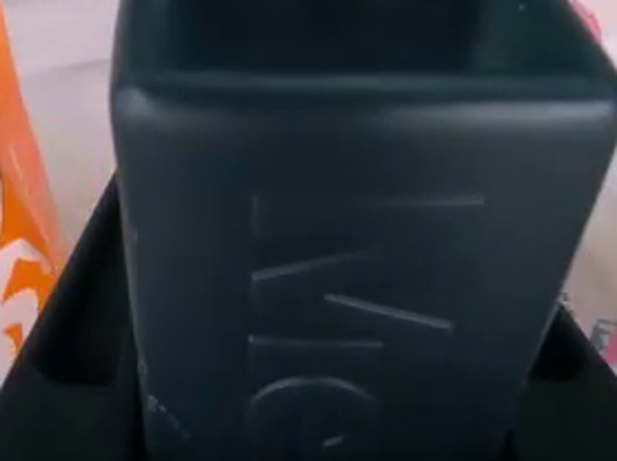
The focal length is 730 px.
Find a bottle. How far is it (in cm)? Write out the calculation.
Position in the image: (371, 91)
Edges: (116, 142), (613, 142)
Size in the image = 613 - 116 = 497 px
Actual size: about 3.5 cm
Depth = focal length * actual size / size in the image = 730 * 3.5 / 497 = 5.1 cm
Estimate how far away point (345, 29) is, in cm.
5.3
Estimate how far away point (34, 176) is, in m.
0.166
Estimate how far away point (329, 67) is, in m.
0.050
